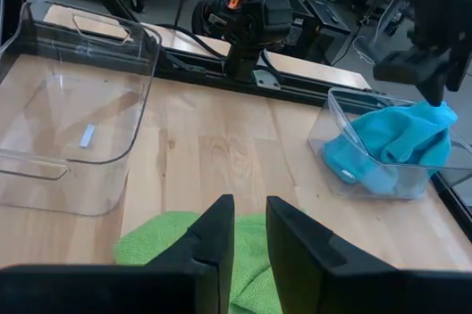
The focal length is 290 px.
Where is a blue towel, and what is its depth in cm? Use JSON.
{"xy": [402, 132], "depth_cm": 42.4}
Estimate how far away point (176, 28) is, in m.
0.619
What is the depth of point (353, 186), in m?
0.429
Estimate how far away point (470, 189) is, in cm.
198.2
